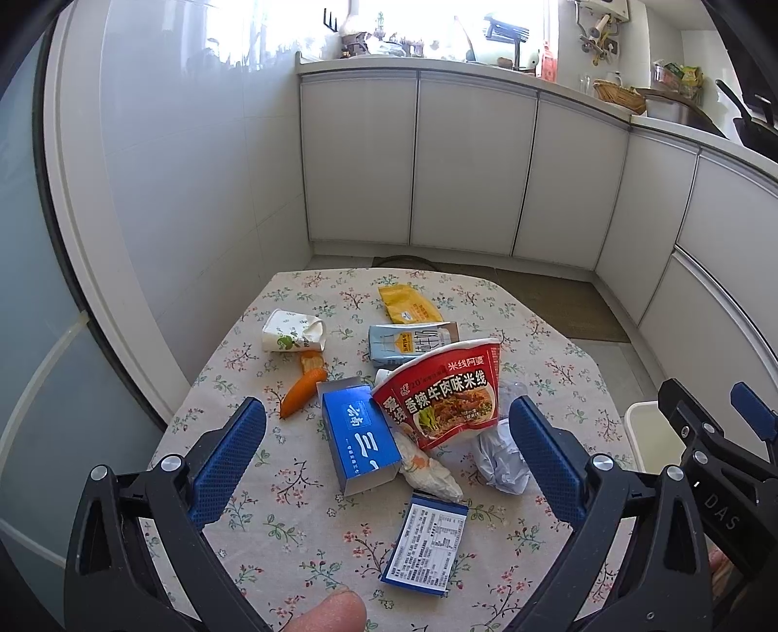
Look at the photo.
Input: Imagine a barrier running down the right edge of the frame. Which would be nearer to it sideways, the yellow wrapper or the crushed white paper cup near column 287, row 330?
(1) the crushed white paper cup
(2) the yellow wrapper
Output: 2
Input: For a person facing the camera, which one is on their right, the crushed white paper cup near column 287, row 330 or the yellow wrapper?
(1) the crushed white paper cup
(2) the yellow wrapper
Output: 1
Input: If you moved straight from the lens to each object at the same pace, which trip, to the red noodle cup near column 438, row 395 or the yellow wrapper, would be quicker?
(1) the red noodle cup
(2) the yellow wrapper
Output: 1
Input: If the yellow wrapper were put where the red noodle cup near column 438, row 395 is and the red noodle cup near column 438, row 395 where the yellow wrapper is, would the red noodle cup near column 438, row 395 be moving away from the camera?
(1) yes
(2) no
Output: 1
